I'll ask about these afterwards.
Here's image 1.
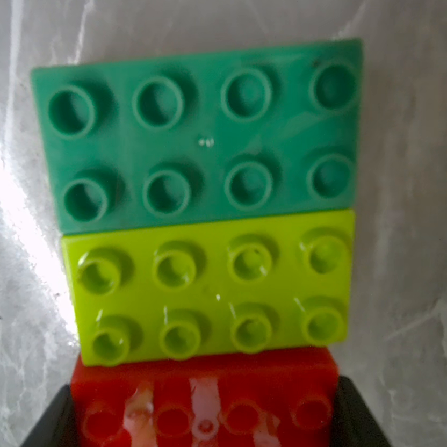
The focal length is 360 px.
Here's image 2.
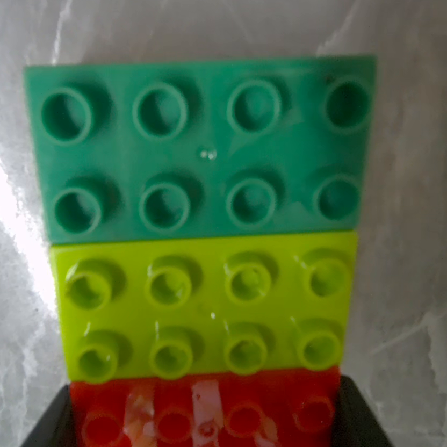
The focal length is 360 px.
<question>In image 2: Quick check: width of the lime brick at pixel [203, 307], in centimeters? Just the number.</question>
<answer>2.9</answer>
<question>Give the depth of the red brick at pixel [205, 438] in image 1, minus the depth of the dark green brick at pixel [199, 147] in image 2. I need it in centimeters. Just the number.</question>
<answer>2.2</answer>
